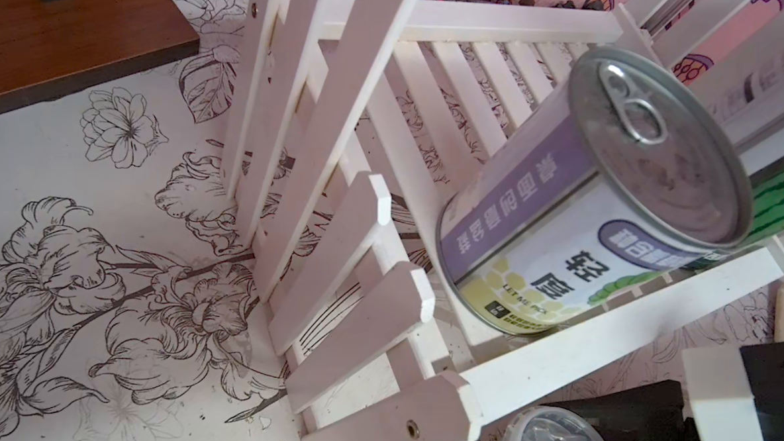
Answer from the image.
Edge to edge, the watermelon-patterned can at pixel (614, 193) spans six centimetres.
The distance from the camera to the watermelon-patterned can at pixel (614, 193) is thirteen centimetres.
